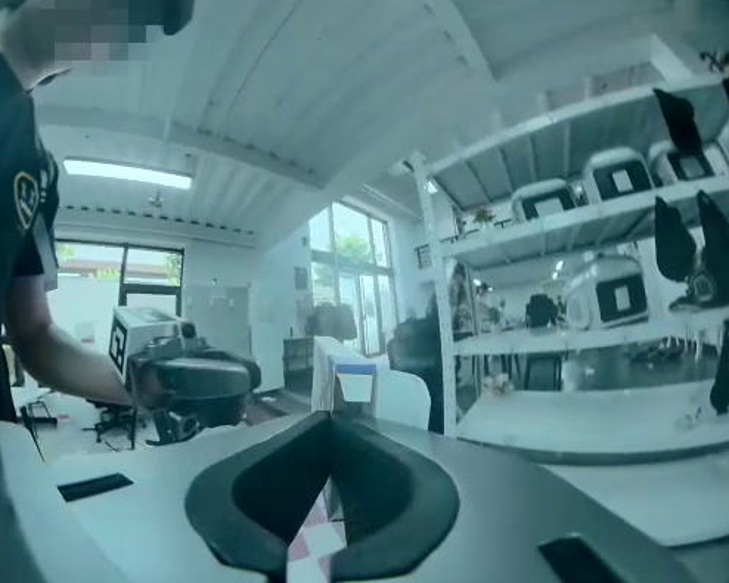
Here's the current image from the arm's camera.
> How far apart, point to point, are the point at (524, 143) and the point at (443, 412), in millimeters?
about 1613 millimeters
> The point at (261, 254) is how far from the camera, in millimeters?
about 3857 millimeters
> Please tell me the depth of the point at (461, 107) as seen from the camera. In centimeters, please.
about 149.1 centimeters
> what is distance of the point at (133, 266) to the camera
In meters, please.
about 2.401 meters
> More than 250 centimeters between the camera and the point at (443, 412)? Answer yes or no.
no
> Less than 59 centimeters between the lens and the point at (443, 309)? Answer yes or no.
no
